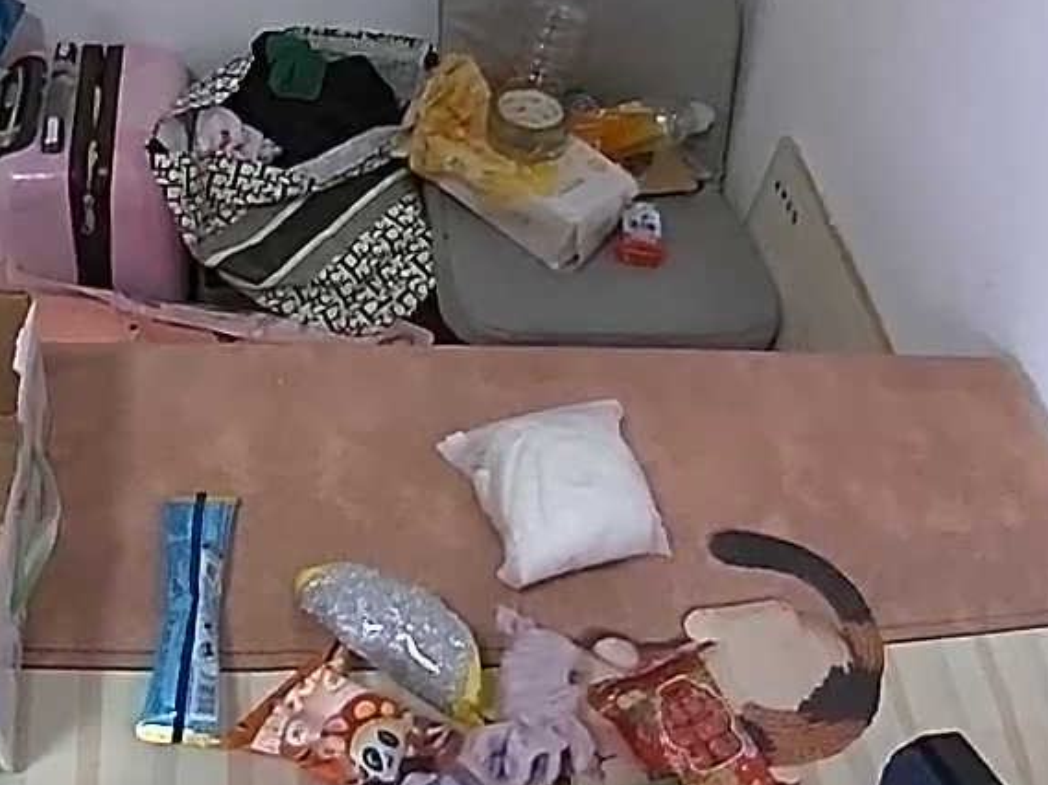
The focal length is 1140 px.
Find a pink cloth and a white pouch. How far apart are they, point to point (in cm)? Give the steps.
Pink cloth: at (780, 454), depth ~ 77.9 cm
White pouch: at (560, 492), depth ~ 67.1 cm
Offset across the image ~ 17.6 cm
Depth offset = 77.9 - 67.1 = 10.8 cm
Total distance = sqrt(offset across the image**2 + depth offset**2) = sqrt(17.6**2 + 10.8**2) = 20.6 cm
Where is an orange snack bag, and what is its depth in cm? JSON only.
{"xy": [345, 732], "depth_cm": 56.7}
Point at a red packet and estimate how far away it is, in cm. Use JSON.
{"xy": [689, 732], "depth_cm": 59.8}
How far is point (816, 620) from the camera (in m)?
0.691
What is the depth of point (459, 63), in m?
1.375
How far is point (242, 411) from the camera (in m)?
0.744
